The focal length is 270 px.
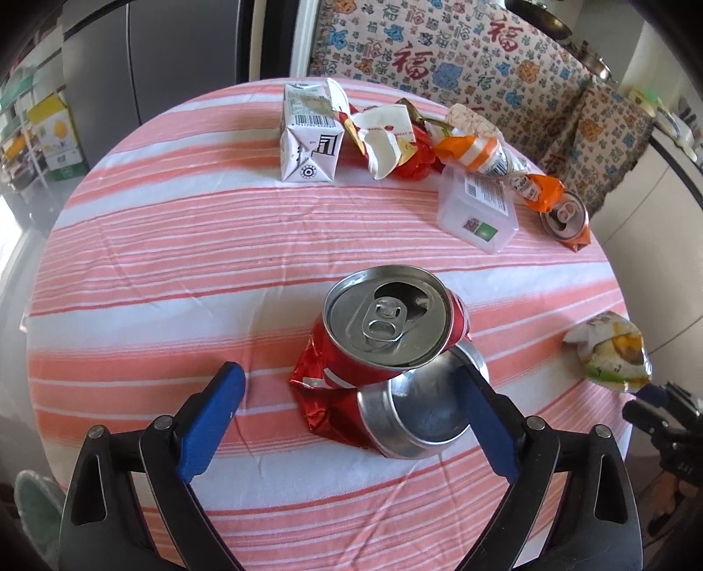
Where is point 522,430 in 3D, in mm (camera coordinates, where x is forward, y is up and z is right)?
(64, -44, 54)

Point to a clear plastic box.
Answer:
(479, 211)

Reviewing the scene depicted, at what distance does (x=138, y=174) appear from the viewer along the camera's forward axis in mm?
175

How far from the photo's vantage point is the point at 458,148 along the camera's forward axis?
17.4cm

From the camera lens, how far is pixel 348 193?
0.201 m

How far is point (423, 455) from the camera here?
98 millimetres

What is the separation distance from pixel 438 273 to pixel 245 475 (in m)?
0.165

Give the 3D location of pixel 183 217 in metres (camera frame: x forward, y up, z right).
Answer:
(0.160, 0.051, -0.116)

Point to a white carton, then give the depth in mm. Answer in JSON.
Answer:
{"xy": [310, 141], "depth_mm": 167}

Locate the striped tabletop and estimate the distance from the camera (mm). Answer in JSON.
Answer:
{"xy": [176, 264], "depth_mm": 141}

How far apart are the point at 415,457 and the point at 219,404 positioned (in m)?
0.083

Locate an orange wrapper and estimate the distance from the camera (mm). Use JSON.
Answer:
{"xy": [479, 154], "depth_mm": 167}

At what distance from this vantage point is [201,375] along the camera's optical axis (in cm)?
11.4

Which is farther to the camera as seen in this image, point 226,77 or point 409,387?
point 226,77

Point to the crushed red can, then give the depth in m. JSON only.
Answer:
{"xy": [387, 356], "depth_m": 0.093}

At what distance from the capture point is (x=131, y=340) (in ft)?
0.365

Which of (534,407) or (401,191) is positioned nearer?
(534,407)

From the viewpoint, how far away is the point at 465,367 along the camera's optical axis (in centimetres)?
10.5

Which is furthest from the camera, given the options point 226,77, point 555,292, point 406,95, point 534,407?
point 226,77

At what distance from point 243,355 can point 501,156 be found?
0.726ft

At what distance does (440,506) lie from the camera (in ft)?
0.330

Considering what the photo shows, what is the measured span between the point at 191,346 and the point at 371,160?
0.562ft
